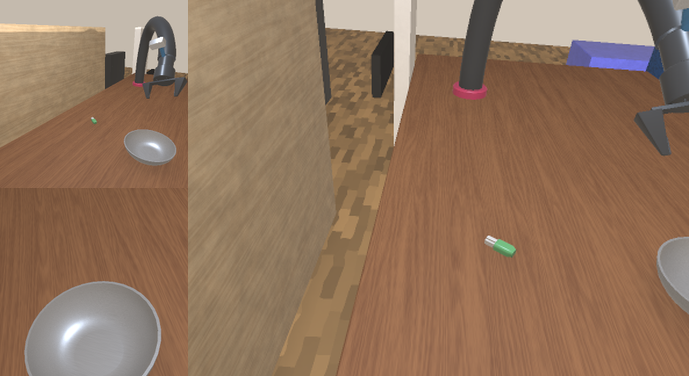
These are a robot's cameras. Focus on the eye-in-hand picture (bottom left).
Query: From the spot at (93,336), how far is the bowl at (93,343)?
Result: About 1.1 cm apart.
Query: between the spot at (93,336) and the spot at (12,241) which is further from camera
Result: That's the spot at (12,241).
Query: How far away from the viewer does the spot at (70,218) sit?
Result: 53.8 cm, roughly.
